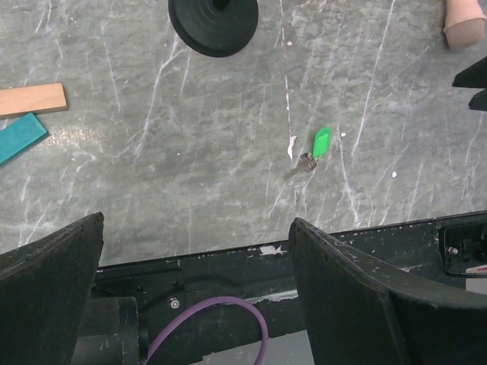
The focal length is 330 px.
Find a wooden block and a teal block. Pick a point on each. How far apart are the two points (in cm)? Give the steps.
Wooden block: at (23, 101), depth ~ 32.4 cm
Teal block: at (5, 145), depth ~ 32.2 cm
Difference in the image plane ~ 4.6 cm
Depth difference = 32.4 - 32.2 = 0.2 cm
Distance = sqrt(difference in the image plane**2 + depth difference**2) = sqrt(4.6**2 + 0.2**2) = 4.6 cm
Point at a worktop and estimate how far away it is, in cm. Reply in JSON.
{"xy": [191, 134], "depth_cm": 39.1}
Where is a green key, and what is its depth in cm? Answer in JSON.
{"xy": [322, 141], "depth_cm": 42.8}
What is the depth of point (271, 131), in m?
0.42
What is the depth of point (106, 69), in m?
0.36
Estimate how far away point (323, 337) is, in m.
0.10
